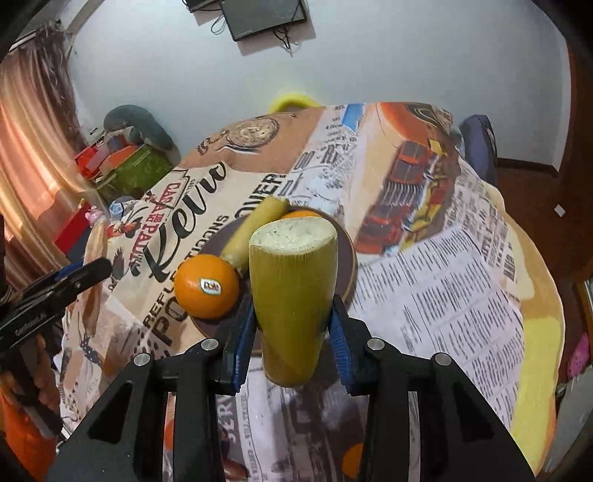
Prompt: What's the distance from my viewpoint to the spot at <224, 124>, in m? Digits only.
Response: 1.26

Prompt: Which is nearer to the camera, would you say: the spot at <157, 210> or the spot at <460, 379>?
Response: spot at <460, 379>

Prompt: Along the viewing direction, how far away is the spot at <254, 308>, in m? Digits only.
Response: 0.11

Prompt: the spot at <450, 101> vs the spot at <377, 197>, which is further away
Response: spot at <450, 101>

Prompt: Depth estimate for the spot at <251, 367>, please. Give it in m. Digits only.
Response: 0.19

